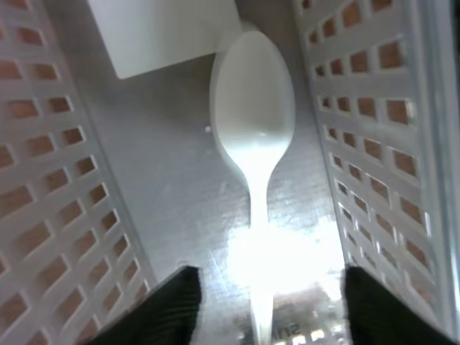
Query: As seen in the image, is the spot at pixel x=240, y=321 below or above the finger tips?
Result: below
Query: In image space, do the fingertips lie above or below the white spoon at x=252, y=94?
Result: below
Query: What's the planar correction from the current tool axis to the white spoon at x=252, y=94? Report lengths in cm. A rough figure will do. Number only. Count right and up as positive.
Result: [-1, 4]
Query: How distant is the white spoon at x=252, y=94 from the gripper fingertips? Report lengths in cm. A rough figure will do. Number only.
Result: 9
